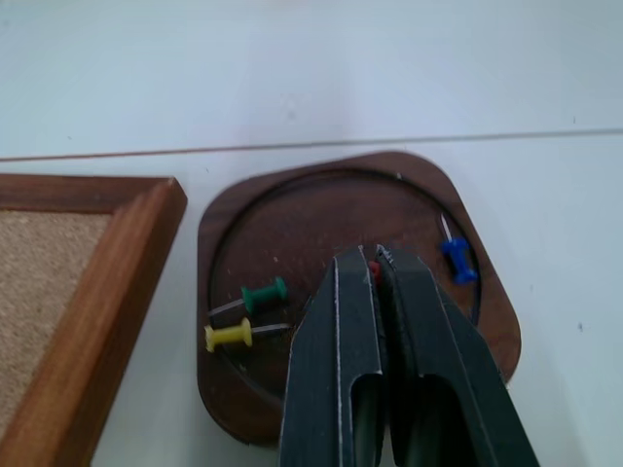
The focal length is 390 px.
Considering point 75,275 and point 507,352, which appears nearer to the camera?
point 507,352

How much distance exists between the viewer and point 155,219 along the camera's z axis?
138mm

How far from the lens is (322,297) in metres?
0.071

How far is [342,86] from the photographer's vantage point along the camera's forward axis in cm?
18.0

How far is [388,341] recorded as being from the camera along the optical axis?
6.8 cm

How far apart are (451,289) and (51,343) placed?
0.410 ft

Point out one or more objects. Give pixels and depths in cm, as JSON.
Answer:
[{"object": "yellow pushpin", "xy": [230, 337], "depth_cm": 11.1}, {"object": "blue pushpin", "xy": [457, 259], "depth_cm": 12.2}, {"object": "red pushpin", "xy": [375, 269], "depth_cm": 8.5}, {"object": "tray", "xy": [291, 209], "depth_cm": 14.3}, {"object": "green pushpin", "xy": [263, 295], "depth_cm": 12.1}]

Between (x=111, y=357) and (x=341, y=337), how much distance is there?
8.8cm

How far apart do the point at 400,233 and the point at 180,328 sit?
8.1 cm

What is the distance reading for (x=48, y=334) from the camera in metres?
0.118

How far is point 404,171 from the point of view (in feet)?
0.483

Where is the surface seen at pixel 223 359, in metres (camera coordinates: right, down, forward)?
(-0.025, 0.038, 0.115)

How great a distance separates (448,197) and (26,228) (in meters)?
0.158

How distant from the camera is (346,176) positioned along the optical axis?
0.150 m

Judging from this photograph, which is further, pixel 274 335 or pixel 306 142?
pixel 306 142

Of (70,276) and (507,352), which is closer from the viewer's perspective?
(507,352)

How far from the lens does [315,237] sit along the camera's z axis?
0.135 metres

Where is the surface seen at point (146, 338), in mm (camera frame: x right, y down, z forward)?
(-53, 35, 127)
